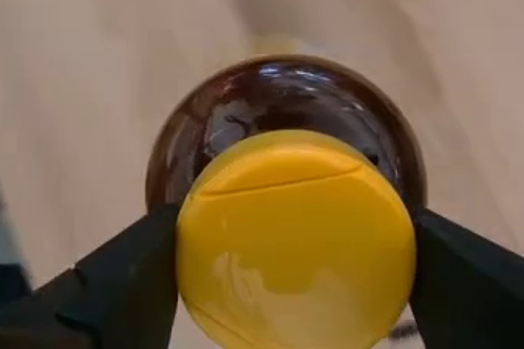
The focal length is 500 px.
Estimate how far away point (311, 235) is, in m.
0.09
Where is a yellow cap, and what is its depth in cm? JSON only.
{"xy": [299, 244], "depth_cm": 9.0}
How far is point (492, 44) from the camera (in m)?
0.37
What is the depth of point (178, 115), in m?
0.13
